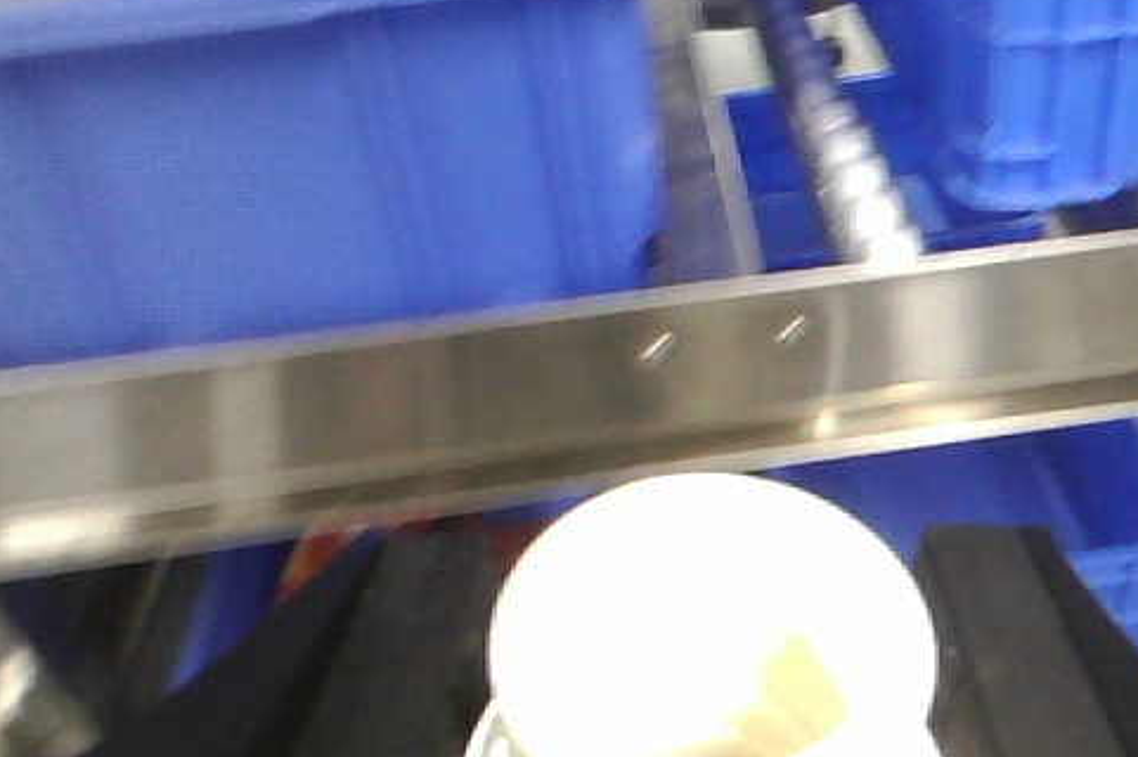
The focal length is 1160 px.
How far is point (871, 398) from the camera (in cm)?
51.7
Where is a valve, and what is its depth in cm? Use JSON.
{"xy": [710, 644], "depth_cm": 11.3}
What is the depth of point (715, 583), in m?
0.114
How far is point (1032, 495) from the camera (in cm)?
102.1
